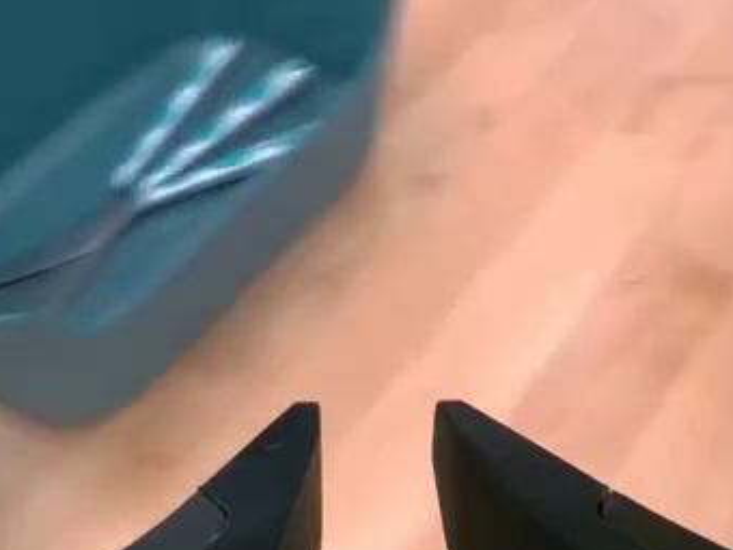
I want to know how far the surface at <520, 128> is from the camera. In cm, please.

38.4 cm.

The surface at <688, 356> nearer to the lens than the surface at <479, 42>?

Yep.

What is the Euclidean distance between the surface at <52, 72> and the surface at <257, 376>, in cm?

20.4 cm.

What is the depth value of the surface at <406, 428>, in cm?

29.2 cm.

Quick one: depth of the surface at <613, 432>, in cm?

28.8 cm.

which one is more distant the surface at <257, 376> or the surface at <52, 72>

The surface at <52, 72>.

